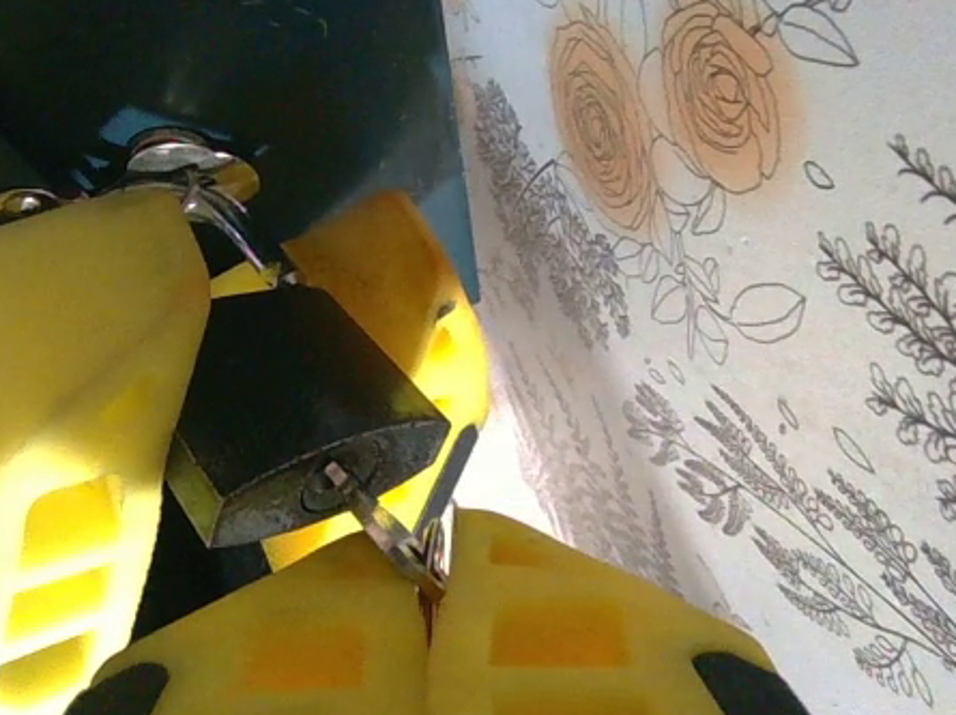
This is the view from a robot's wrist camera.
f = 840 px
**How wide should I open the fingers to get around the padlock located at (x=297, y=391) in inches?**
1.0

